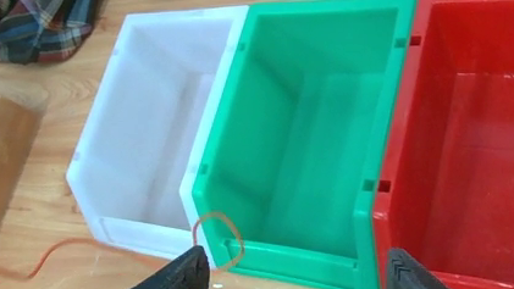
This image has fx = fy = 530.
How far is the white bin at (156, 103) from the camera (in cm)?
40.3
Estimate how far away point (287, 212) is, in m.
0.388
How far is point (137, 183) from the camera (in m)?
0.437
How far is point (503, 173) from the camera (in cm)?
33.4
